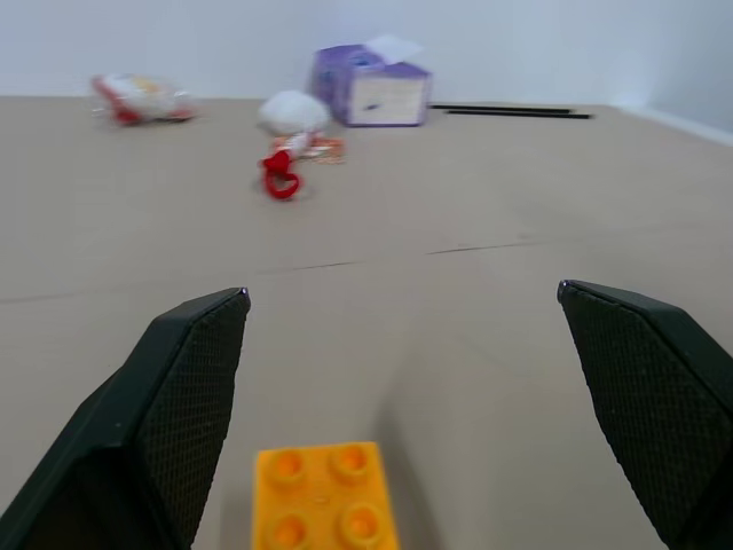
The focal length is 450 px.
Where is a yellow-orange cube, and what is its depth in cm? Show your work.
Location: (326, 497)
Edges: (255, 496), (388, 496)
Size in pixels = 388 − 255 = 133 px
Physical size ≈ 3.4 cm
Depth = focal length × physical size ÷ size in pixels = 450 × 3.4 ÷ 133 = 11.5 cm
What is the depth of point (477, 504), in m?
0.14
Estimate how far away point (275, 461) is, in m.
0.12
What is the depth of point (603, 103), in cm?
77.9
